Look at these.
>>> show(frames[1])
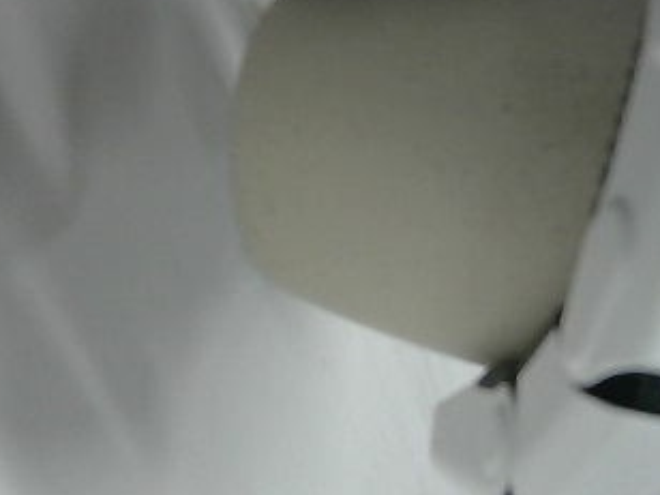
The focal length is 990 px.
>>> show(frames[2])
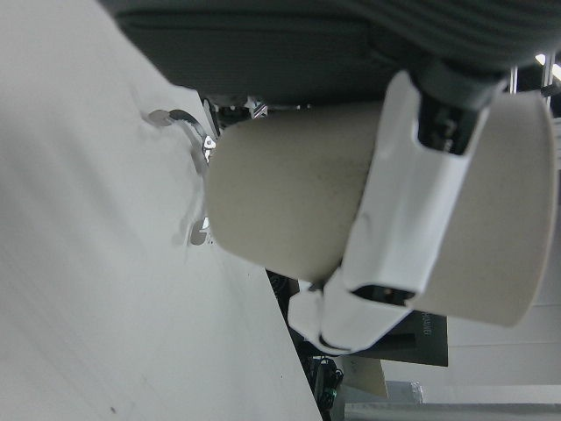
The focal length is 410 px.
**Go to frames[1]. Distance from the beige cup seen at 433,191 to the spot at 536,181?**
1.2cm.

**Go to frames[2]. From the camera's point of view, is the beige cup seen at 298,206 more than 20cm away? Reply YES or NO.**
NO.

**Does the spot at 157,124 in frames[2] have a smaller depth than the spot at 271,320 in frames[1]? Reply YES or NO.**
NO.

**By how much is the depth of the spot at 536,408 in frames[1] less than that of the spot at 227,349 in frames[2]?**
47.1cm.

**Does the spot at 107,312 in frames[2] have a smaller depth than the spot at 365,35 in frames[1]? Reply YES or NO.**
NO.

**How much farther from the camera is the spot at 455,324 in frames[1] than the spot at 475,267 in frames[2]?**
2.4cm.

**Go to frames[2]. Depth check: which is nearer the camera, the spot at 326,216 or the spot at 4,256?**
The spot at 326,216.

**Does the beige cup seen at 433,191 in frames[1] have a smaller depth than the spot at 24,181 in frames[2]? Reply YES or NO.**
YES.

